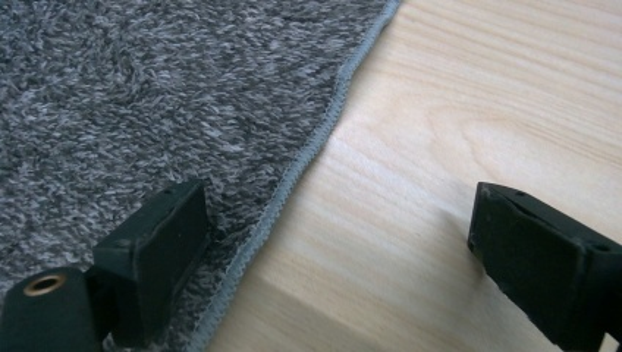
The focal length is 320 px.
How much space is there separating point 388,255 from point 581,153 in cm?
8.2

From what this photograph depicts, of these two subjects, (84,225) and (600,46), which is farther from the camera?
(600,46)

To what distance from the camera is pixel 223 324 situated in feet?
0.307

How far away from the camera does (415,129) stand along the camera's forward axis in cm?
11.8

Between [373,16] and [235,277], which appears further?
[373,16]

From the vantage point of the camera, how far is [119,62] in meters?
0.115

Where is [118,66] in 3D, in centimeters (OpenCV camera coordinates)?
(-6.9, -4.0, 11.4)

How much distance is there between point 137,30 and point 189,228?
0.290ft

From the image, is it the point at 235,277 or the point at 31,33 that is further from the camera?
the point at 31,33

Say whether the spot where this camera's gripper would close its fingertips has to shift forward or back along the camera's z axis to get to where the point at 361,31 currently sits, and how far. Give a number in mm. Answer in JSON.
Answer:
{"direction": "forward", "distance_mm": 21}

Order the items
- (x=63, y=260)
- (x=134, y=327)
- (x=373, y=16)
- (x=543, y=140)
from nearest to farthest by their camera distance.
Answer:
(x=134, y=327) < (x=63, y=260) < (x=543, y=140) < (x=373, y=16)

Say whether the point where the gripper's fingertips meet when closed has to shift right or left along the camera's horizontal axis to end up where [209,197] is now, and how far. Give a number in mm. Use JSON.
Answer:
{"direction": "left", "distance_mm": 40}

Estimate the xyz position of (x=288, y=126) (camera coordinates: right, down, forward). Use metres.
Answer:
(-0.008, -0.018, 0.117)

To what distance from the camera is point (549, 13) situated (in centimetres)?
14.0

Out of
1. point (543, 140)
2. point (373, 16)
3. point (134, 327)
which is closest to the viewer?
point (134, 327)

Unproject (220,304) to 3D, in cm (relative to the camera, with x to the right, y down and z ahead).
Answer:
(-2.7, 3.8, 9.5)

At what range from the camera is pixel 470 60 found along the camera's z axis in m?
0.130

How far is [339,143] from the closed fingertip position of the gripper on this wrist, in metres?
0.021

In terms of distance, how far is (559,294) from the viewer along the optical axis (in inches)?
2.43

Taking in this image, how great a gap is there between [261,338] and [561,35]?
0.168 metres

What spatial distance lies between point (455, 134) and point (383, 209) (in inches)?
1.60

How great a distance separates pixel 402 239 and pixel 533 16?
120mm

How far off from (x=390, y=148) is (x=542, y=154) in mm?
55

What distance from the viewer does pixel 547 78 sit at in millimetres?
127

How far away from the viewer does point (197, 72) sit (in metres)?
0.119

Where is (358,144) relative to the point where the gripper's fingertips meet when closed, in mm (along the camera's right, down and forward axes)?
(9, -20, 3)

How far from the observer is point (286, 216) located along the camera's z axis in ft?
0.346
